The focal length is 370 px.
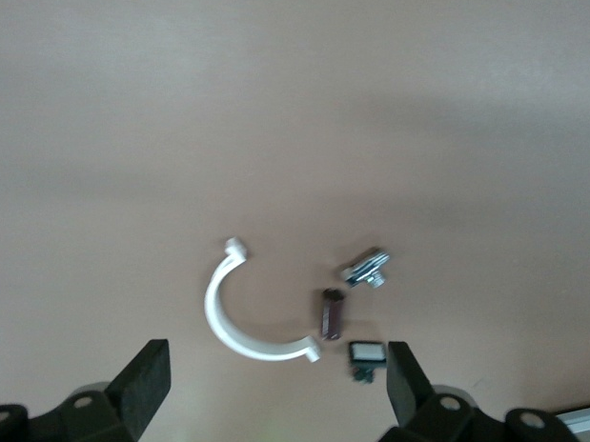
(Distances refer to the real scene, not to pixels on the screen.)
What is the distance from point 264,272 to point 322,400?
0.230 m

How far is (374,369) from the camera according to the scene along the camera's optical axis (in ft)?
1.715

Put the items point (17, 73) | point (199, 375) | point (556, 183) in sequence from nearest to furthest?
point (17, 73), point (556, 183), point (199, 375)

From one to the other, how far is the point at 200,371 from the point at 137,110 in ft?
1.197

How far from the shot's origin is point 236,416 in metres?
0.565

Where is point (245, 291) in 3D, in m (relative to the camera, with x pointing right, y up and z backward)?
(-0.065, -0.092, -0.484)

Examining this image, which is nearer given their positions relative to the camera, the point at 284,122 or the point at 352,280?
the point at 284,122

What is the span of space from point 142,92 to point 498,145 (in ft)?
1.296

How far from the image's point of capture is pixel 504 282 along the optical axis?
0.468 m

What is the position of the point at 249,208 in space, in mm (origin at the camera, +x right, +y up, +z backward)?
(-54, 15, -442)

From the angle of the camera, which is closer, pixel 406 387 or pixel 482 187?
pixel 406 387

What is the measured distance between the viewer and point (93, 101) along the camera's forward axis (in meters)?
0.401

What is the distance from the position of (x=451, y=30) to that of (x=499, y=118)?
0.353ft

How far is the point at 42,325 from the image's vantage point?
0.512 meters

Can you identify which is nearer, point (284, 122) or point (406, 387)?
point (406, 387)

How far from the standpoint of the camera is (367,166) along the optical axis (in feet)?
1.376

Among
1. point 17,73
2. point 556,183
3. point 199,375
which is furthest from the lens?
point 199,375

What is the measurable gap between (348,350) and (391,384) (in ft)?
1.265

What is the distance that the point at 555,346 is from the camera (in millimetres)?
503

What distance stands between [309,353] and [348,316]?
7.1cm

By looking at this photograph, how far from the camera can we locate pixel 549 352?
50.8cm

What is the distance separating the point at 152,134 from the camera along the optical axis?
1.355 ft

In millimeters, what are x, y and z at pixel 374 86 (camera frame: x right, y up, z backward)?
(84, 142, -388)
